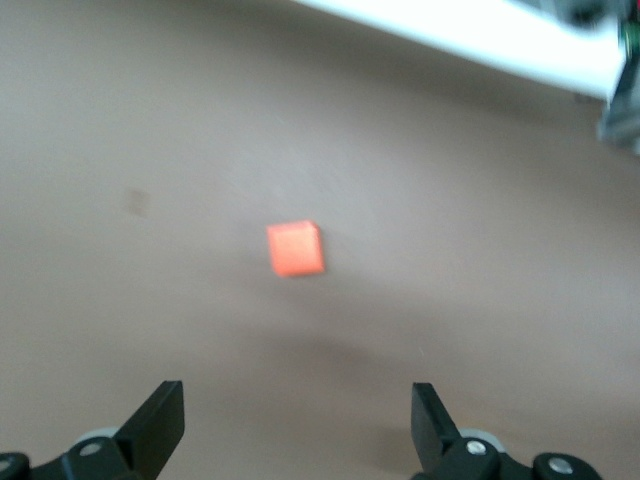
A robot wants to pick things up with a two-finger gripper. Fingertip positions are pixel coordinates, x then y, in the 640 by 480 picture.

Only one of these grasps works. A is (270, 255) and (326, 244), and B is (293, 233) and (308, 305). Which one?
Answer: A

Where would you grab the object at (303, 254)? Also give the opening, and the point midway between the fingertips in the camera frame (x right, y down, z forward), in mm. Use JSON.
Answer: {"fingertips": [[267, 254], [329, 245]], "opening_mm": 71, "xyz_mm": [-27, 6, 433]}

